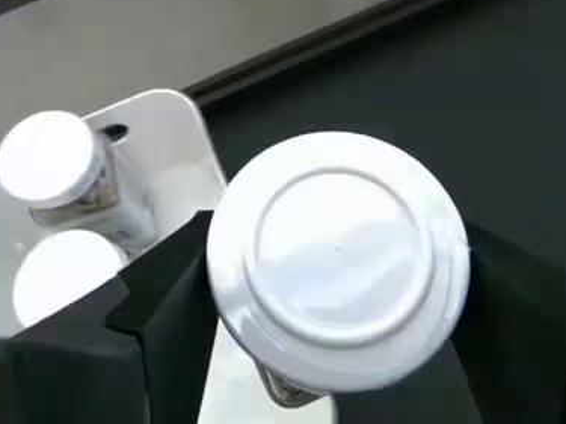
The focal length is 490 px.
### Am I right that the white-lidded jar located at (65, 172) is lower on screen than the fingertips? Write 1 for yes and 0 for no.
0.

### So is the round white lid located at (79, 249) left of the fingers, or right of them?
Looks like left.

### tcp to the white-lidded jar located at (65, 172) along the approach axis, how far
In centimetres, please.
Approximately 10.3cm.

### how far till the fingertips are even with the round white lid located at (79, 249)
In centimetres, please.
8.8cm ahead.

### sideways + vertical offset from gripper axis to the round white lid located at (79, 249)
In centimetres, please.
Move 9.7cm left and 5.4cm down.

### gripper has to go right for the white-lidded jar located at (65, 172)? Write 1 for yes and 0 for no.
0

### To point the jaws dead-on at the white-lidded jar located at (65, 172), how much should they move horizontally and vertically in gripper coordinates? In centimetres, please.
The gripper should go 10.4cm left and 2.4cm down.

